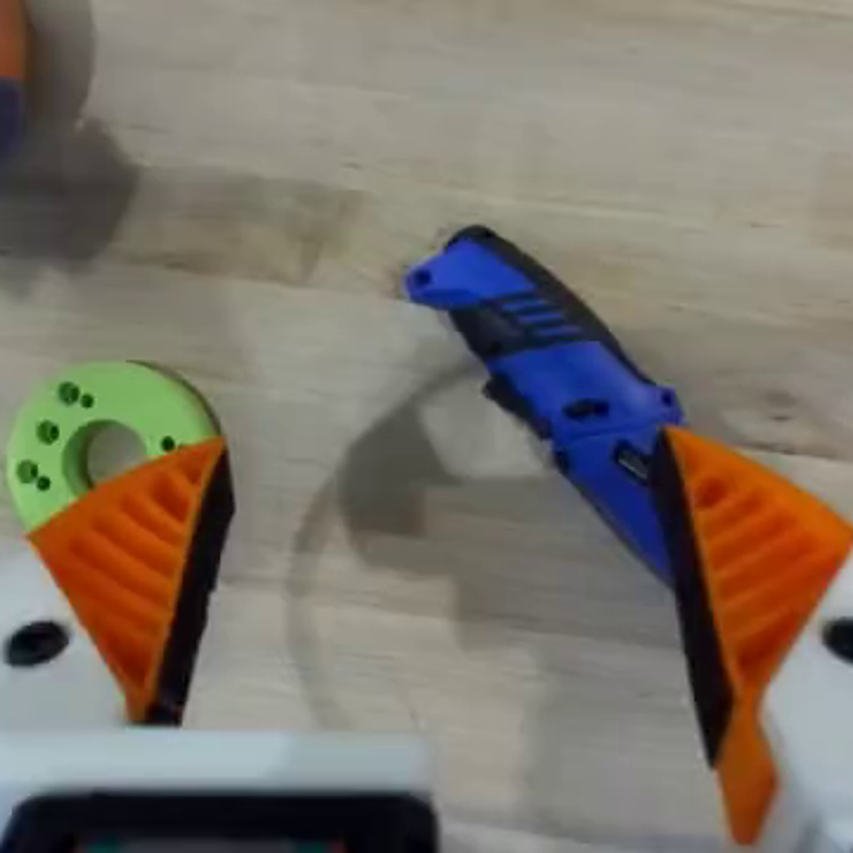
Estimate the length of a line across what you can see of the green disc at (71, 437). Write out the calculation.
Physical size ≈ 8.4 cm
Endpoints: (9, 470), (181, 381)
Apparent size = √((181 − 9)² + (470 − 381)²) = 194 px
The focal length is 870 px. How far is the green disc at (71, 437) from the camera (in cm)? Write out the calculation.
Depth = focal length × physical size / apparent size = 870 × 8.4 / 194 = 37.7 cm
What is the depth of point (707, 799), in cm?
37.7
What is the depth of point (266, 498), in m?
0.388
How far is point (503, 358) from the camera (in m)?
0.353
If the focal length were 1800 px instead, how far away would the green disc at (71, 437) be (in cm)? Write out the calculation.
Depth = focal length × physical size / apparent size = 1800 × 8.4 / 194 = 77.9 cm
